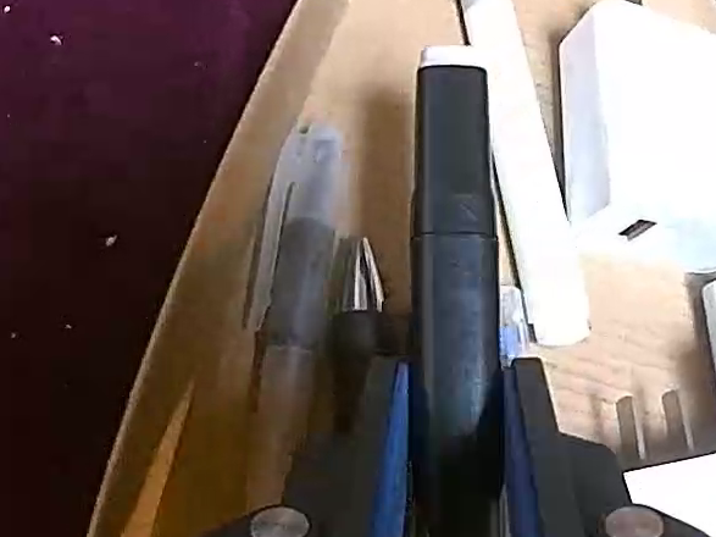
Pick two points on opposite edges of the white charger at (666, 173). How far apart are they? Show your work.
Real size ≈ 6.4 cm
Edges: (651, 7), (675, 266)
Size in the image = √((675 - 651)² + (266 - 7)²) = 260 px
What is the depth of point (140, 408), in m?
0.094
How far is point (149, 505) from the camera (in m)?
0.110
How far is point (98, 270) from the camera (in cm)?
13.6
